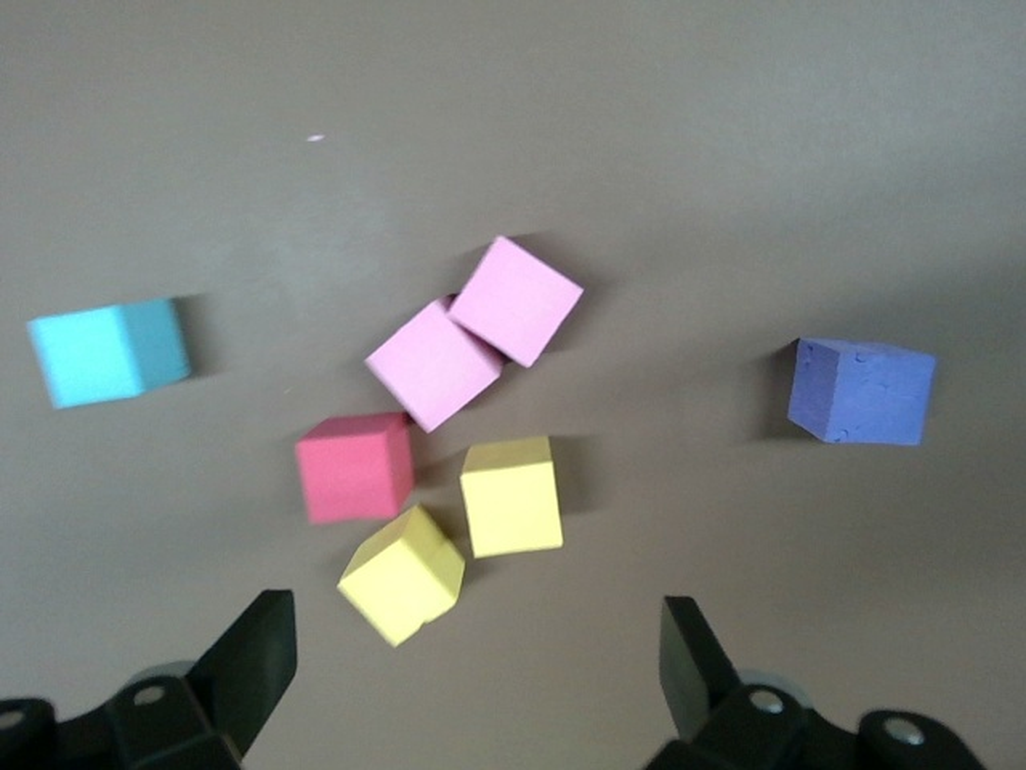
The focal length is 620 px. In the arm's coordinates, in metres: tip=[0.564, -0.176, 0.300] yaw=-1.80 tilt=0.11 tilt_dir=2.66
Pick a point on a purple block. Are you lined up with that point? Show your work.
Purple block: at (515, 300)
Going straight down, the gripper lands at: (515, 394)
Offset right in the image ≈ 0.004 m
Offset up in the image ≈ 0.073 m
Image right, in the arm's axes = (cos(yaw), sin(yaw)) = (cos(-1.80), sin(-1.80)) = (-0.227, -0.974)
Image up, in the arm's axes = (-sin(yaw), cos(yaw)) = (0.974, -0.227)
Move = offset right × image right + offset up × image up = 0.004 × (-0.227, -0.974) + 0.073 × (0.974, -0.227) = (0.070, -0.020) m
New position = tip + move = (0.564, -0.176) + (0.070, -0.020) = (0.634, -0.196) m
Length of the move = √(0.070² + (-0.020)²) = 0.073 m
Lined up (within 0.02 m)? 0.073 ≥ 0.02, so no
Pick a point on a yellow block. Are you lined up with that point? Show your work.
Yellow block: at (404, 576)
Going straight down, the gripper lands at: (515, 394)
Offset right in the image ≈ -0.078 m
Offset up in the image ≈ -0.117 m
Image right, in the arm's axes = (cos(yaw), sin(yaw)) = (cos(-1.80), sin(-1.80)) = (-0.227, -0.974)
Image up, in the arm's axes = (-sin(yaw), cos(yaw)) = (0.974, -0.227)
Move = offset right × image right + offset up × image up = -0.078 × (-0.227, -0.974) + (-0.117) × (0.974, -0.227) = (-0.096, 0.103) m
New position = tip + move = (0.564, -0.176) + (-0.096, 0.103) = (0.468, -0.073) m
Length of the move = √((-0.096)² + 0.103²) = 0.141 m
Lined up (within 0.02 m)? 0.141 ≥ 0.02, so no
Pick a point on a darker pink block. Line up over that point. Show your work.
Darker pink block: at (355, 461)
Going straight down, the gripper lands at: (515, 394)
Offset right in the image ≈ -0.106 m
Offset up in the image ≈ -0.031 m
Image right, in the arm's axes = (cos(yaw), sin(yaw)) = (cos(-1.80), sin(-1.80)) = (-0.227, -0.974)
Image up, in the arm's axes = (-sin(yaw), cos(yaw)) = (0.974, -0.227)
Move = offset right × image right + offset up × image up = -0.106 × (-0.227, -0.974) + (-0.031) × (0.974, -0.227) = (-0.006, 0.110) m
New position = tip + move = (0.564, -0.176) + (-0.006, 0.110) = (0.558, -0.066) m
Length of the move = √((-0.006)² + 0.110²) = 0.110 m
Lined up already (within 0.02 m)? 0.110 ≥ 0.02, so no
